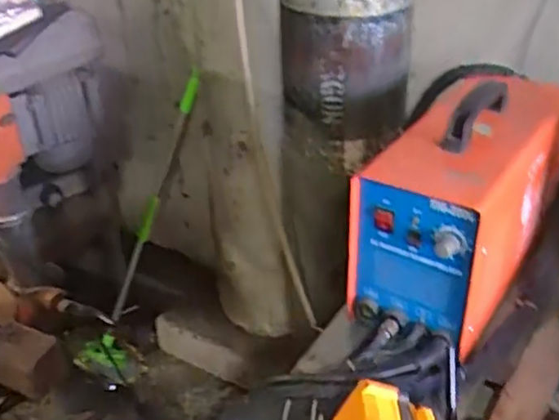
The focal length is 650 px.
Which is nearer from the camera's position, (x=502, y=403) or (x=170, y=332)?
(x=502, y=403)

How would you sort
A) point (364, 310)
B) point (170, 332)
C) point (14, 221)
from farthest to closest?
point (170, 332)
point (14, 221)
point (364, 310)

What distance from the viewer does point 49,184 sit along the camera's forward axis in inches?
77.90

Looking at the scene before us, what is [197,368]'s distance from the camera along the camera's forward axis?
1874mm

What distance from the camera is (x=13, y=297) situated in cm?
139.4

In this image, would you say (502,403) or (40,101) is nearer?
(502,403)

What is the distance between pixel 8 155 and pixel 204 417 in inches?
36.33

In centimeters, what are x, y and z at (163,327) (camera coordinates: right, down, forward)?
(-34.8, 35.2, 193.2)

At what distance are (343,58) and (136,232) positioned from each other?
1.382m

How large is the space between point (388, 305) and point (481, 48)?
0.521 metres

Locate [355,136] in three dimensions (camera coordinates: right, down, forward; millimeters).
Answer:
(119, -116, 1016)

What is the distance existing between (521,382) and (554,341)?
98mm

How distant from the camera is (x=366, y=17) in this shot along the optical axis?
0.871 metres

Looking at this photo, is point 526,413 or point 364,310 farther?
point 364,310

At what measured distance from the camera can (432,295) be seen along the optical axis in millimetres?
757

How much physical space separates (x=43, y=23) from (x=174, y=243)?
1066 mm

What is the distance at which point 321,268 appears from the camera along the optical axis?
1212 millimetres

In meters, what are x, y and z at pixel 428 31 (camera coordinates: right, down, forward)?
(0.241, -0.288, 1.052)

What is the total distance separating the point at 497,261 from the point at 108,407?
1242 mm

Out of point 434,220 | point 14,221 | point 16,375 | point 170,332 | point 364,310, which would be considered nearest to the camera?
point 434,220

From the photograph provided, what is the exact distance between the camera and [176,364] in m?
1.919

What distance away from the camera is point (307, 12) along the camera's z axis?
879 millimetres

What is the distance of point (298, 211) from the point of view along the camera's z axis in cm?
122.5
